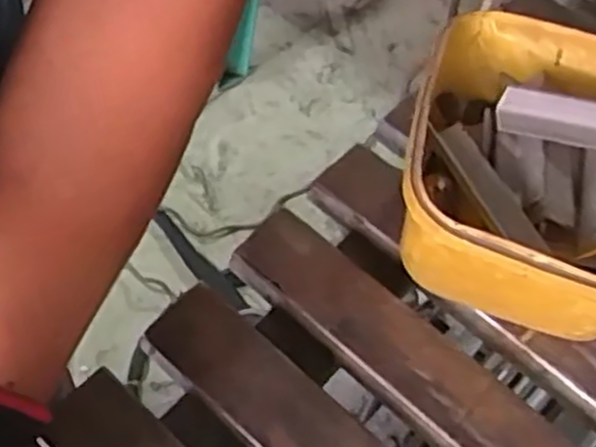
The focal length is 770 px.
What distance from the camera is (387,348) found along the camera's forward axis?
1.469ft

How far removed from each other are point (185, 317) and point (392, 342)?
0.388 ft

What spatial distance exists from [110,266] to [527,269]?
0.655ft

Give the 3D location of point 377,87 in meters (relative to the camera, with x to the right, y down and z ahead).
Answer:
(0.169, -0.312, 1.792)

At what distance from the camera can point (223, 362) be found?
1.399ft

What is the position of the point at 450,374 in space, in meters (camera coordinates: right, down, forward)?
(0.081, 0.083, 0.443)

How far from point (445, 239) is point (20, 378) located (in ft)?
0.705

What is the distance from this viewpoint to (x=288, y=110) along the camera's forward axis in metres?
1.725

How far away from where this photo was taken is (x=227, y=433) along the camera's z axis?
16.83 inches

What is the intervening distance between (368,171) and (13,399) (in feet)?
0.887

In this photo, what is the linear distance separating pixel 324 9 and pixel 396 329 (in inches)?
61.03

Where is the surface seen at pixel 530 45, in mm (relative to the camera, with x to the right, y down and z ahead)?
(139, -110, 491)

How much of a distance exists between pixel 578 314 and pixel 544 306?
1.7cm

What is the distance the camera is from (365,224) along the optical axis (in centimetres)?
49.7

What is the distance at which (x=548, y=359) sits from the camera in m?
0.473

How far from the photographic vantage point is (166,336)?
431 millimetres

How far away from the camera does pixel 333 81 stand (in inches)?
68.79

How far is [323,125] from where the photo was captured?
5.560 ft
